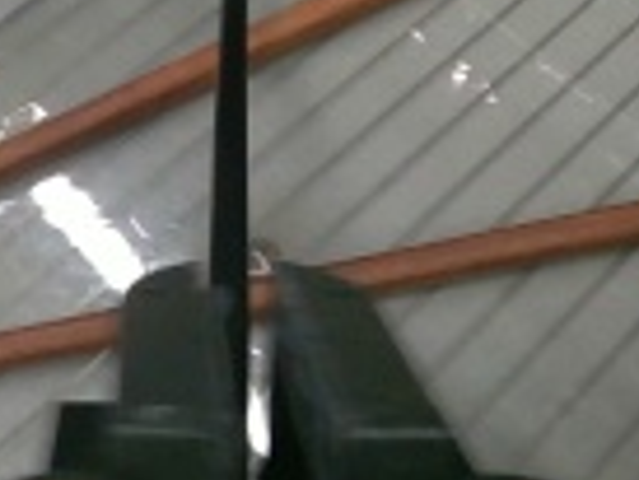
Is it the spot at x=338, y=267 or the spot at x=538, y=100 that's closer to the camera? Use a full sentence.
Comparing the spot at x=338, y=267 and the spot at x=538, y=100, the smaller distance from the camera belongs to the spot at x=338, y=267.
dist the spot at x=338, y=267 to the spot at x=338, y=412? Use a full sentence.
Measured point to point, the spot at x=338, y=267 and the spot at x=338, y=412 are 10.5 centimeters apart.
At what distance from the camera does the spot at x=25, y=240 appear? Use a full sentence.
The distance from the camera to the spot at x=25, y=240 is 17.8 centimeters.
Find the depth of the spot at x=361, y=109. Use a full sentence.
By my estimate, the spot at x=361, y=109 is 20.3 centimeters from the camera.
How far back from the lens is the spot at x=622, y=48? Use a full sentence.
The spot at x=622, y=48 sits 21.9 centimeters from the camera.
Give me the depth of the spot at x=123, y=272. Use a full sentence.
The image puts the spot at x=123, y=272 at a depth of 17.8 centimeters.
